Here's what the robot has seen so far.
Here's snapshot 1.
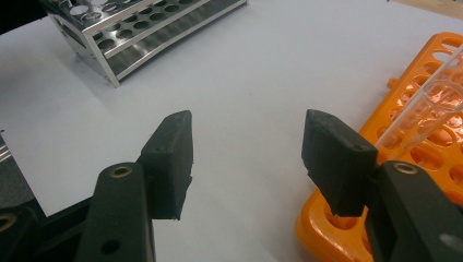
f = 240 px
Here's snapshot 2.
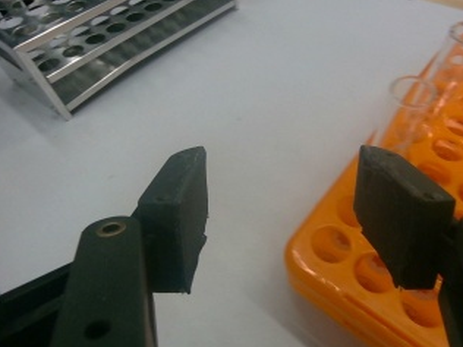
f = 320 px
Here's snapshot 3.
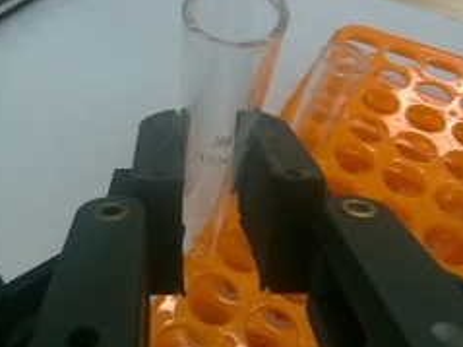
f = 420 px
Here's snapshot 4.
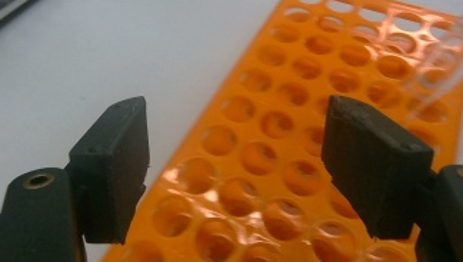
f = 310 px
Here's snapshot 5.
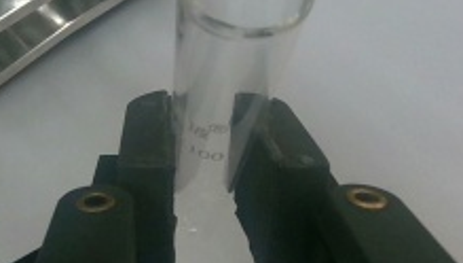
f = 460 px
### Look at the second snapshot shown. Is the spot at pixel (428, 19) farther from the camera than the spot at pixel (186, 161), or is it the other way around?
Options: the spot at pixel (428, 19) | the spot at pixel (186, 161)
the spot at pixel (428, 19)

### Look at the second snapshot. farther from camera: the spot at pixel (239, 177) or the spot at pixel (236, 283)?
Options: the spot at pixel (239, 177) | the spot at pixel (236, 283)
the spot at pixel (239, 177)

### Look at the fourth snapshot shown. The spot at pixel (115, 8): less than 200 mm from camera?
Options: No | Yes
No

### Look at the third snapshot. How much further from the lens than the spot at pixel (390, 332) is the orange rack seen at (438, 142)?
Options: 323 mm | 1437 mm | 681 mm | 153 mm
153 mm

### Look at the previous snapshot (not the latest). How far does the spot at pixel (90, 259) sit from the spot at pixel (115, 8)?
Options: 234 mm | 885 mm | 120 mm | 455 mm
234 mm

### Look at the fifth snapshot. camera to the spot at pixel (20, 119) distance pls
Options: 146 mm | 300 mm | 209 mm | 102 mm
209 mm

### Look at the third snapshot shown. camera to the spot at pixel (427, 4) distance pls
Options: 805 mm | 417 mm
417 mm

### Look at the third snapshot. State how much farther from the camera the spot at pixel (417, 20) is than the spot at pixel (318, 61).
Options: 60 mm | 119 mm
119 mm

